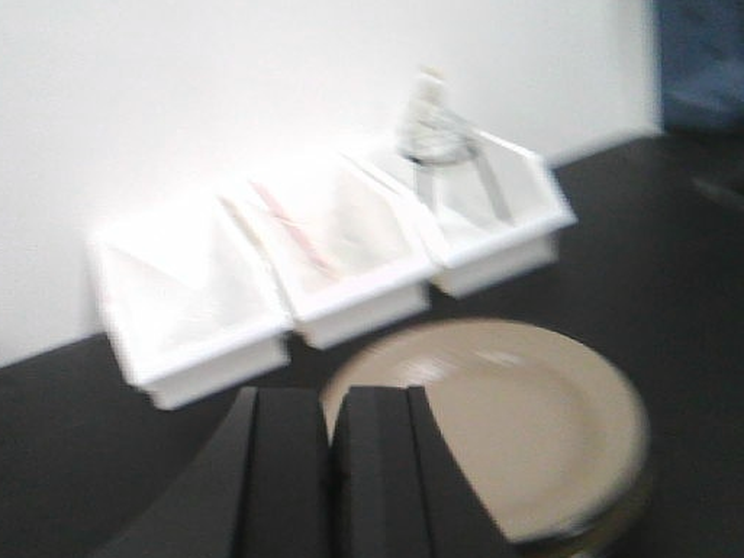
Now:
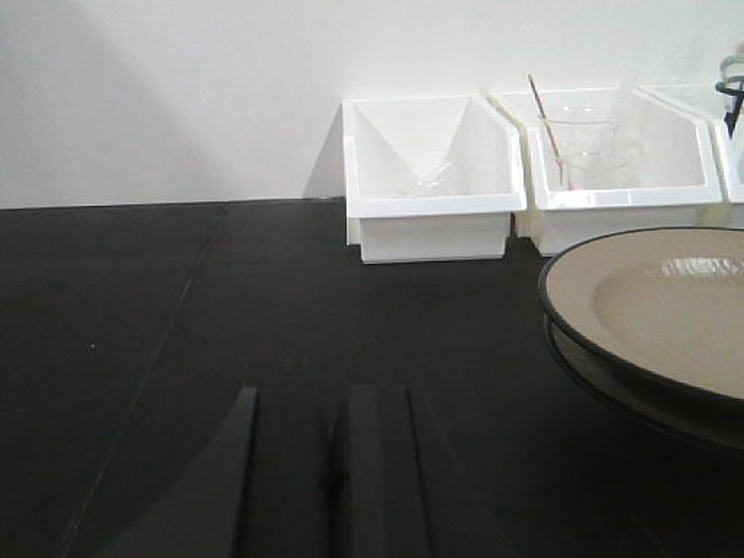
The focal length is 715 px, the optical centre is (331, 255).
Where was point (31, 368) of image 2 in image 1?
out of view
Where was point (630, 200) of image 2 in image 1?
[367, 292]
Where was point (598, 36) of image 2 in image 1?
[303, 129]
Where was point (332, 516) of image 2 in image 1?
on the gripper
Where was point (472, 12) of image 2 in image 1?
[186, 138]
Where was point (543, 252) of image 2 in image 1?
[316, 345]
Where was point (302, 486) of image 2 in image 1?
on the gripper
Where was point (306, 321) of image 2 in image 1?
[123, 512]
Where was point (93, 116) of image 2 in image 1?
out of view
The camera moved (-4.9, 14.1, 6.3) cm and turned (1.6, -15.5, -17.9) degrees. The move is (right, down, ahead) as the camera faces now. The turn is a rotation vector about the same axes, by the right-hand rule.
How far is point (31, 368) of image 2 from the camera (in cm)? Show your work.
In image 1: out of view, so can't triangulate
Estimated depth ~ 51.6 cm
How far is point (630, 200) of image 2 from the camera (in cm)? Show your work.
In image 1: (367, 292)
Lens distortion: small
With the camera's turn undone = (367, 292) rotated by (-1.6, 15.5, 17.9) degrees = (548, 355)
Disparity in y = 355 - 200 = 155 px
Pixels from centre = 355 - 255 = 100 px
Depth = (focal length * move down - pixels from centre * move ahead) / disparity = (715 * 14.1 - 100 * 6.3) / 155 = (10081.5 - 630) / 155 = 9451.5 / 155 = 61.0 cm
